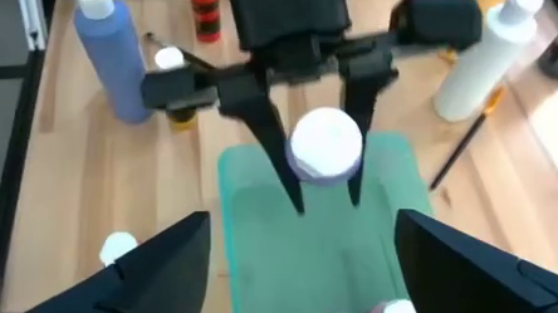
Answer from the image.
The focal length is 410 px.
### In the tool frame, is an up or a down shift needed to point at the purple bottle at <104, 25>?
Up.

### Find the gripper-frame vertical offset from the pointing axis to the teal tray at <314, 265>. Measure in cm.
Down: 17.9 centimeters.

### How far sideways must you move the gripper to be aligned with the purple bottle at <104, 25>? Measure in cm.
Left: 15.8 centimeters.

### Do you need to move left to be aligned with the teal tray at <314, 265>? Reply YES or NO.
NO.

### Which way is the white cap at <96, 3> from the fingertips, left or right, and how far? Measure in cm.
Left: 16.1 centimeters.

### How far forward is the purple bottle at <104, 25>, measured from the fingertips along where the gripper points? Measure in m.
About 0.275 meters.

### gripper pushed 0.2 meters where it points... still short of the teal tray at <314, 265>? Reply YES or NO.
YES.

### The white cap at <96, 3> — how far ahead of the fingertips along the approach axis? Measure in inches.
About 10.6 inches.

